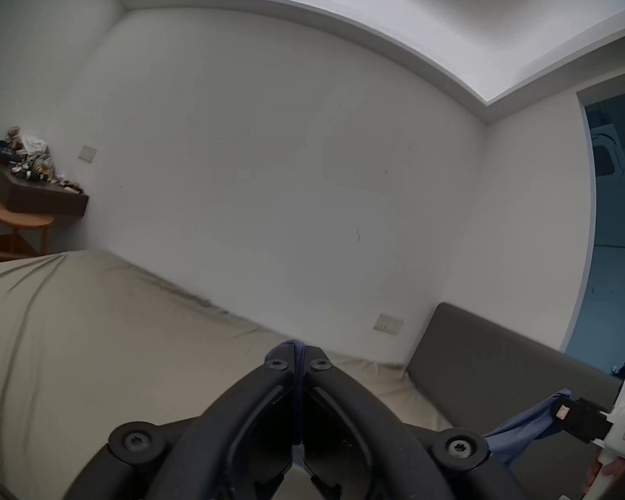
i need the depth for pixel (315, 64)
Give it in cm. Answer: Roughly 109.3 cm.
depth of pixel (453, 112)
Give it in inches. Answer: Depth: 48.4 in.
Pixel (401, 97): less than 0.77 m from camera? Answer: nope
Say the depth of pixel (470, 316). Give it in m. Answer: It's roughly 0.967 m from the lens.
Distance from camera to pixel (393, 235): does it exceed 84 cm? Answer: yep
